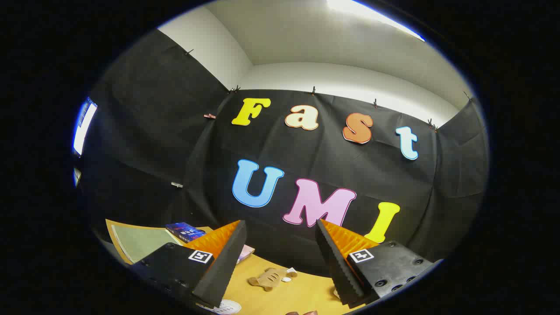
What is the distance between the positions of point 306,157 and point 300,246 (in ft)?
1.996

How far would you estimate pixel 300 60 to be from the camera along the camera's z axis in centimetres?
136.2

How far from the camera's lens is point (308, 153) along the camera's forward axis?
852mm

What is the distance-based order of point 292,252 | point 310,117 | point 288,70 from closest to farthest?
point 292,252 → point 310,117 → point 288,70

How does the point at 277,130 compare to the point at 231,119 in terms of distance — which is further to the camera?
the point at 231,119

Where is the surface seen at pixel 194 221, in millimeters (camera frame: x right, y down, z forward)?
(-733, 547, 923)

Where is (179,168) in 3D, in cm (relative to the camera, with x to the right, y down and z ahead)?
(-87.4, 5.3, 96.5)

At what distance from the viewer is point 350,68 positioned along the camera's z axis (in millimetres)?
1132

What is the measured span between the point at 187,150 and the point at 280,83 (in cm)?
117.7

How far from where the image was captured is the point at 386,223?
0.605 metres

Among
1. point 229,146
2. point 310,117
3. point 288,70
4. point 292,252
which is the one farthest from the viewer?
point 288,70

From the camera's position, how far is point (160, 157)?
78.8 cm

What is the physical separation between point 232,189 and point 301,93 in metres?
0.980

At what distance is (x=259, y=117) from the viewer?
1.046 meters

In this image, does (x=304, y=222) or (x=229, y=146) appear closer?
(x=304, y=222)

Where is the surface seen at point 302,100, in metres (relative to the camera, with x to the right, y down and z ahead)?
(0.134, -0.555, 0.997)

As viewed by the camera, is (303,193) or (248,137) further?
(248,137)

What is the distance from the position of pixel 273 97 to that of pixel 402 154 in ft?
3.565

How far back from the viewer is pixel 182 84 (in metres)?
0.765

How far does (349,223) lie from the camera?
668 millimetres

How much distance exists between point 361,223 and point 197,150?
1.356m

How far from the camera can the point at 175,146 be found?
2.956 feet

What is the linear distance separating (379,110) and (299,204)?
0.912m
